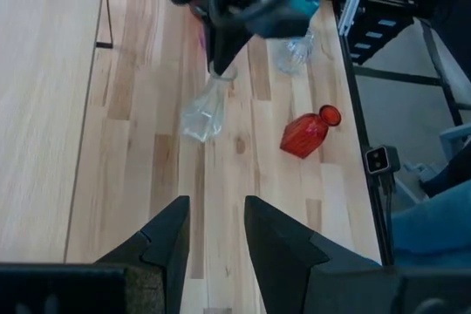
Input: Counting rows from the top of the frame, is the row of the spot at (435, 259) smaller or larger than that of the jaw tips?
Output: larger
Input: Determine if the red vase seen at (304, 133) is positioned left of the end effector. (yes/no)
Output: no
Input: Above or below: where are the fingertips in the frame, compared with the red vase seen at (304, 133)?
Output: below
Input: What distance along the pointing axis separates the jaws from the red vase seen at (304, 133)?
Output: approximately 36.7 cm
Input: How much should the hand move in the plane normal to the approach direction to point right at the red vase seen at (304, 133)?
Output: 17.3 cm right / 6.6 cm down
